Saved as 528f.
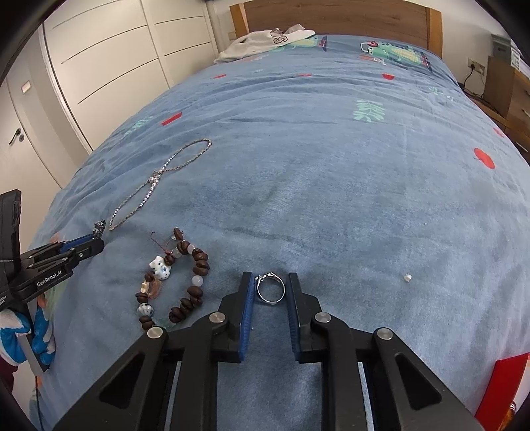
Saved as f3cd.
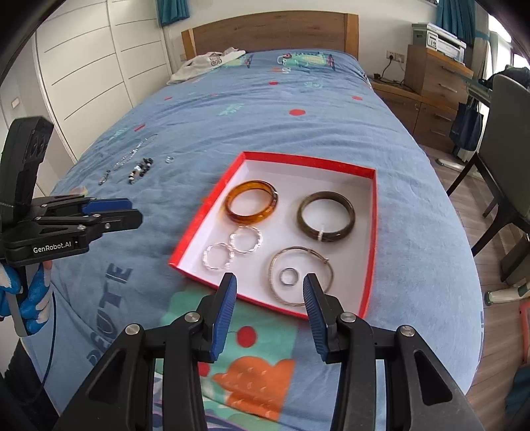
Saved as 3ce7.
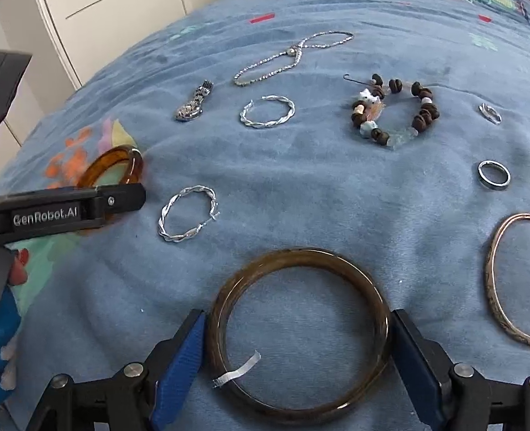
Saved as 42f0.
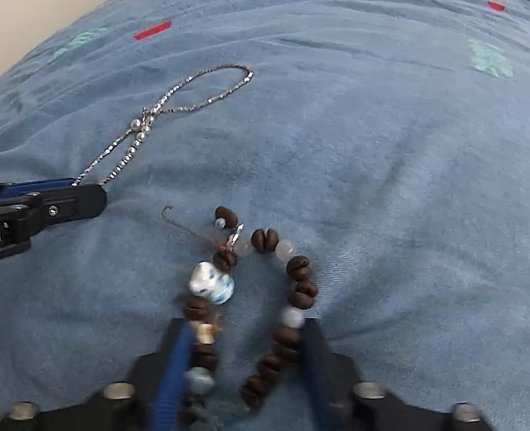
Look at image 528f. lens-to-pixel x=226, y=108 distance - 29.5 centimetres
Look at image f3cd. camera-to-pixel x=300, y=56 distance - 97.9 centimetres
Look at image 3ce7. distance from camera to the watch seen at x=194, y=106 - 23.4 centimetres
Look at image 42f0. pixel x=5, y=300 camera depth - 13.0 centimetres
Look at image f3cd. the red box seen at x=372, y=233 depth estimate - 19.3 centimetres
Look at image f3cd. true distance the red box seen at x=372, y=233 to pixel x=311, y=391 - 16.6 centimetres
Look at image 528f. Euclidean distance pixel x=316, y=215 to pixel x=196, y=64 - 175.3 centimetres
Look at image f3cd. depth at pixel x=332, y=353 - 6.0 centimetres
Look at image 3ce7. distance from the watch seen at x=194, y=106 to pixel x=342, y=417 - 24.8 centimetres
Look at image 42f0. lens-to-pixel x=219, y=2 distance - 35.5 centimetres
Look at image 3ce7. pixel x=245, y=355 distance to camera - 10.7 centimetres
